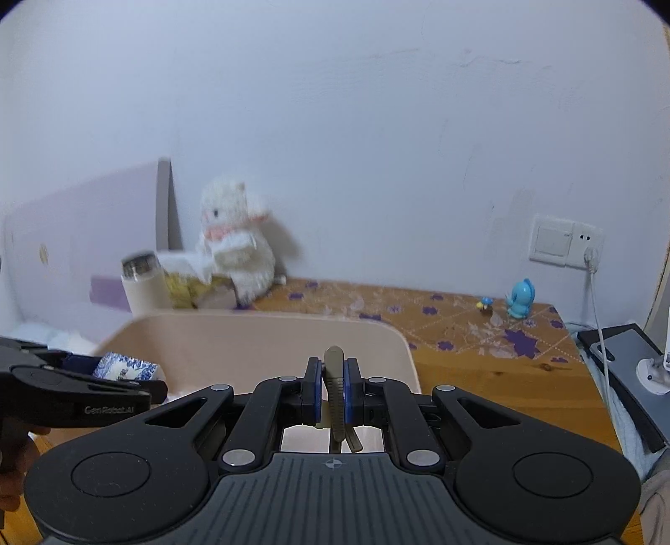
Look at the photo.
[request] Let me know the depth of point (179, 90). (in centimeters) Digits only.
[reply] 53.5
[request] Work out how far point (331, 364) is from point (171, 387). (in centimeters) Digits only.
[reply] 30.6
[request] At what distance from the camera does point (171, 387) appear (centimeters)? Digits only.
[reply] 34.2
[request] Does point (382, 58) appear deeper in the image than point (122, 71)?
[reply] No.
[request] Quick one: point (361, 216) nearer the lens than point (331, 364)?
[reply] No.
[request] What is the Euclidean distance between point (179, 90) and point (361, 216) (centimeters)? Digits only.
[reply] 51.4
[request] If you measured straight from point (382, 58) to point (485, 274) with a ruler, what would you get (centimeters)? Digits only.
[reply] 45.1
[request] How far into the scene is point (485, 274), counting from the camera (centimeters)? Digits only.
[reply] 56.1
